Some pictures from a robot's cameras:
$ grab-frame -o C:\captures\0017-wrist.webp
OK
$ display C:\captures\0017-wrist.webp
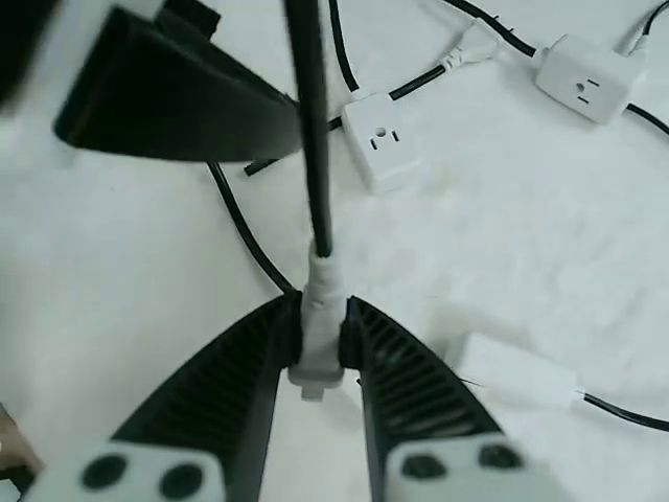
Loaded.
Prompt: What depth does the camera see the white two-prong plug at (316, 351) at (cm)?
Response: 12.6 centimeters

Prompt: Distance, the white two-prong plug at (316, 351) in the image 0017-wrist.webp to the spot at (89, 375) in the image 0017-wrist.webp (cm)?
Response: 14.9 centimeters

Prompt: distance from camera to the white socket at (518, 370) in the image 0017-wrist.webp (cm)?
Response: 21.9 centimeters

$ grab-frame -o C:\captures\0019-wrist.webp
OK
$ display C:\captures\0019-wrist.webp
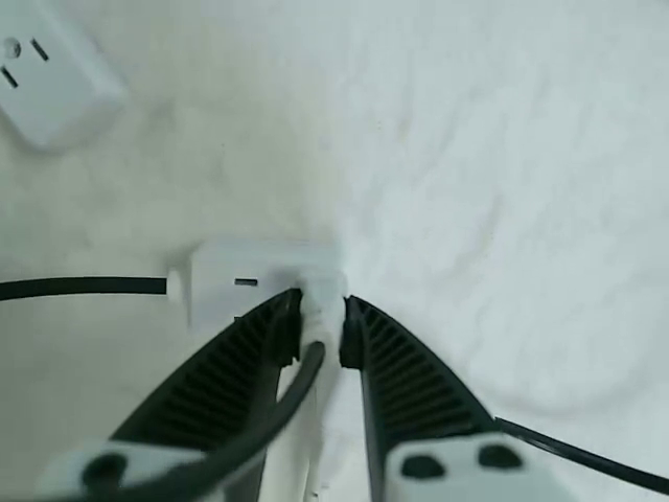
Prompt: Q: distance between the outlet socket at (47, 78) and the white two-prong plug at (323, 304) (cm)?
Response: 9.8 centimeters

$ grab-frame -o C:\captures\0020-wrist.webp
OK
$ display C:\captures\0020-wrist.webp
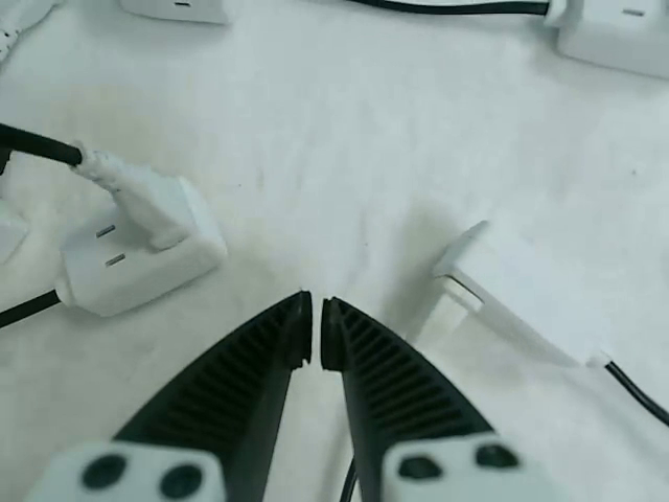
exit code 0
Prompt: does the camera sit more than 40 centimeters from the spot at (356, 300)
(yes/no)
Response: no

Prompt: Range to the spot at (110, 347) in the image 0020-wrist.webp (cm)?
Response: 16.8 centimeters

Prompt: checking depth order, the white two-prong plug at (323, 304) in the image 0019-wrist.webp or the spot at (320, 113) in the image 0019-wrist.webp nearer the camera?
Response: the white two-prong plug at (323, 304) in the image 0019-wrist.webp

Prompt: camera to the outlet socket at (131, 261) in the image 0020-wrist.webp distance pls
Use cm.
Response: 15.6 centimeters

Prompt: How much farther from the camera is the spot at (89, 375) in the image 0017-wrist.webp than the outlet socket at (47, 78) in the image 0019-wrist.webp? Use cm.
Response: 9.2 centimeters

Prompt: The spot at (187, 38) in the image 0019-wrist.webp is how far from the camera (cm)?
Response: 14.8 centimeters

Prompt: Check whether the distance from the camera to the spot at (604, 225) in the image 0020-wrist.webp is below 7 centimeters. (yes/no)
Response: no

